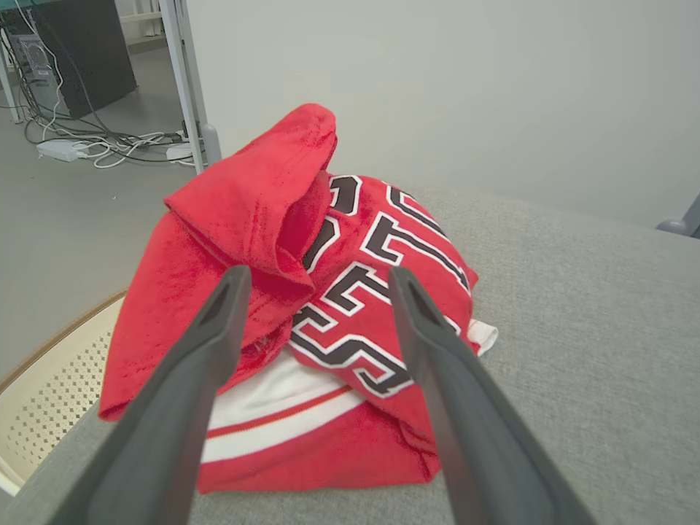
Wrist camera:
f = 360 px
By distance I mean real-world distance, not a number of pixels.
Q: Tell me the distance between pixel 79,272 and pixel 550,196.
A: Approximately 1031 millimetres.
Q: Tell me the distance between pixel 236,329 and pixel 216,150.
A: Approximately 939 millimetres.
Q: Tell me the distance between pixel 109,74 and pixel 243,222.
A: Approximately 2196 millimetres.
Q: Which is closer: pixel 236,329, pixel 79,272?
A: Pixel 236,329.
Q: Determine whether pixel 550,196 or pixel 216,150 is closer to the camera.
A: Pixel 550,196.
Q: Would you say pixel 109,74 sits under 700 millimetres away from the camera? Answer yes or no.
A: No.
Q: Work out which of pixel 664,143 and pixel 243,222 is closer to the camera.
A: Pixel 243,222.
